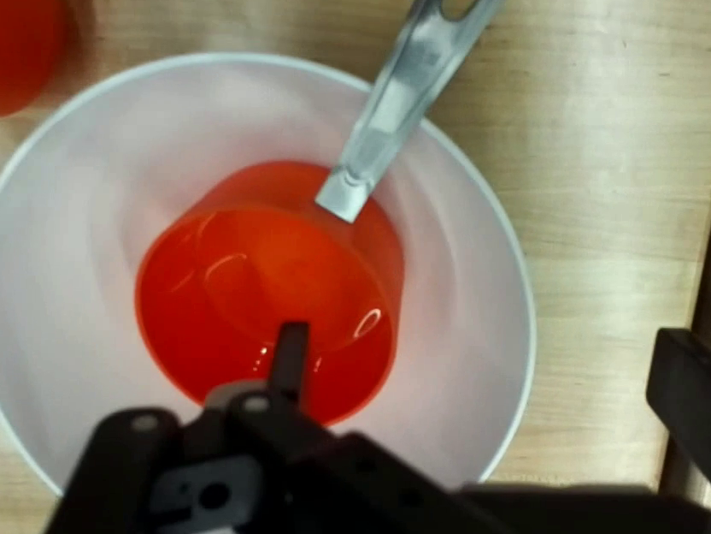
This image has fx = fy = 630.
Input: Give an estimate of the distance between point x=676, y=31 and the red cup near x=241, y=317. (Unit: metres) Round it.
Output: 0.20 m.
Input: depth of the red cup near x=241, y=317
(Unit: metres) Round it.
Output: 0.26 m.
Input: What's the camera depth reading for the bowl near x=53, y=258, in metres? Round it.
Output: 0.23 m.
Input: In this picture, how far from the camera is point x=508, y=139, in metres? Round it.
Output: 0.25 m.
Input: distance from camera to point x=676, y=31, in metres? Round it.
Output: 0.23 m.
Input: How far is point x=578, y=282 from me, looking through this camera, in metres? Round it.
Output: 0.26 m.
